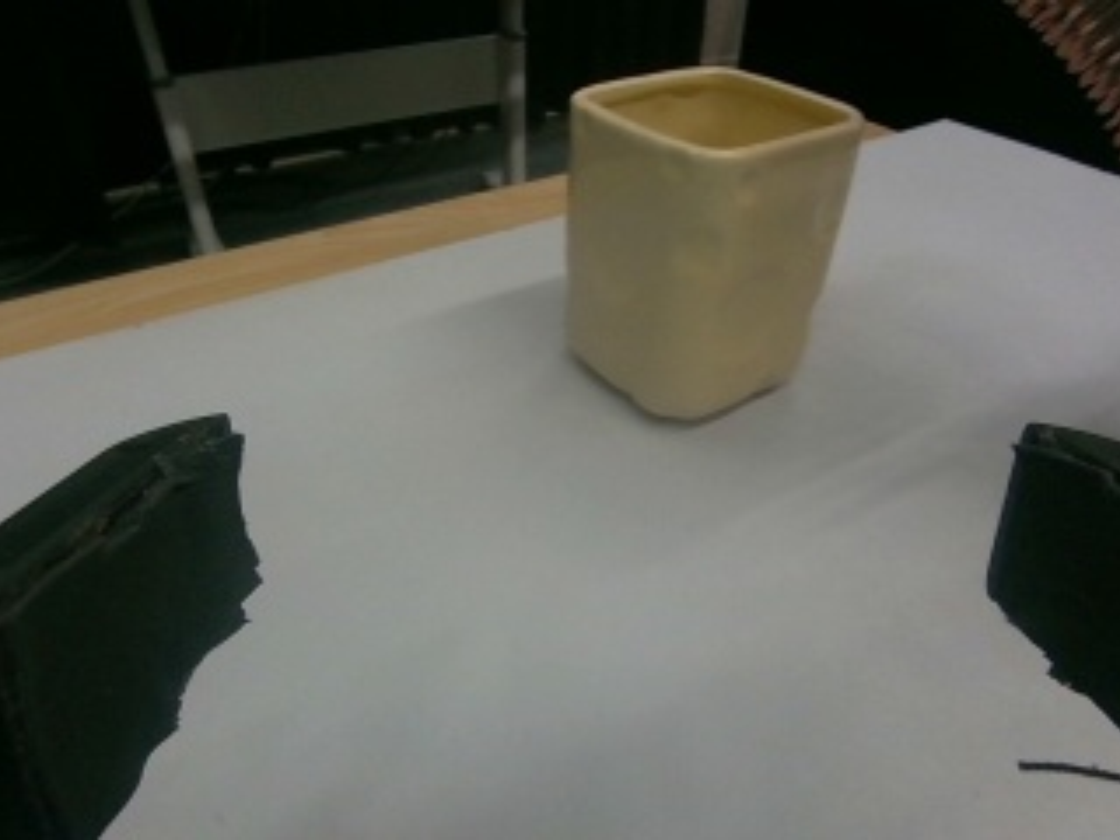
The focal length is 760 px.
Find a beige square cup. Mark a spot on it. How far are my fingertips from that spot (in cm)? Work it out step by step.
Where the fingertips would meet: pixel (610, 471), depth ≈ 11.4 cm
Beige square cup: pixel (666, 302), depth ≈ 26.5 cm
Forward = object depth - fingertip depth = 26.5 - 11.4 = 15.1 cm
Right of the fingertips ≈ 3.2 cm
Down from the fingertips ≈ -4.9 cm
Total distance = sqrt(forward^2 + right^2 + down^2) = sqrt(15.1^2 + 3.2^2 + (-4.9)^2) = 16.2 cm
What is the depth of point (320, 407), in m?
0.310
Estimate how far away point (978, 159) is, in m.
0.534
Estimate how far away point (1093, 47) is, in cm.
18.4
